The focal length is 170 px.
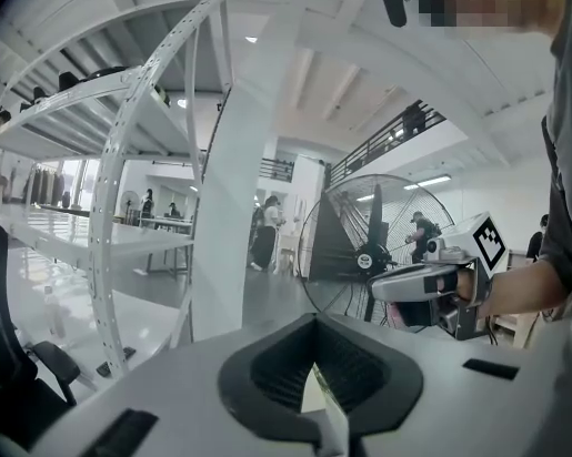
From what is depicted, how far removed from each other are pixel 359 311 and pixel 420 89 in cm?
202.2

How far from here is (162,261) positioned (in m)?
2.483

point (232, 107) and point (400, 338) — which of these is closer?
point (400, 338)

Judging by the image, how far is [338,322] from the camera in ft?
0.303

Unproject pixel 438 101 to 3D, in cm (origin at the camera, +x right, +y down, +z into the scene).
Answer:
(149.4, -133.5, 103.1)

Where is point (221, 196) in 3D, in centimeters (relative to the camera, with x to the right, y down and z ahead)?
(-28.5, -13.8, 72.5)

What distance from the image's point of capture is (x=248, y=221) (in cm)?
74.6

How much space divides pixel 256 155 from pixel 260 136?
10.0 centimetres

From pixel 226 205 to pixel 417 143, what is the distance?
3259 millimetres

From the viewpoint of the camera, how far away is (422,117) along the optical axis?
223.4 cm

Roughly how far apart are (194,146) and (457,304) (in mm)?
891

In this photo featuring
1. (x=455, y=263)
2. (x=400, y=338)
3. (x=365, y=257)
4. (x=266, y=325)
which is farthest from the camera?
(x=365, y=257)

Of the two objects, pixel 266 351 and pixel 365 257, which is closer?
pixel 266 351

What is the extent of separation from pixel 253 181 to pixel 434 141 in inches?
114.64

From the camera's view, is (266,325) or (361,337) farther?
(266,325)

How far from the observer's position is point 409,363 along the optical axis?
0.040 meters

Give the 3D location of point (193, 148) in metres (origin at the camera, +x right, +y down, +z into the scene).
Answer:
(-0.392, -0.331, 0.634)

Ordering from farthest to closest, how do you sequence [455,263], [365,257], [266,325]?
1. [365,257]
2. [455,263]
3. [266,325]

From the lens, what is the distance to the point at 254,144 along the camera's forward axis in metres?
0.742

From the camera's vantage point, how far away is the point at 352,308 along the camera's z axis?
75.9 centimetres

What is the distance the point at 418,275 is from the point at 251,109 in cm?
92.8

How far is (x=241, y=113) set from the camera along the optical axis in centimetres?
72.6

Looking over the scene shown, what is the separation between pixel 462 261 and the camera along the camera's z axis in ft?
0.404
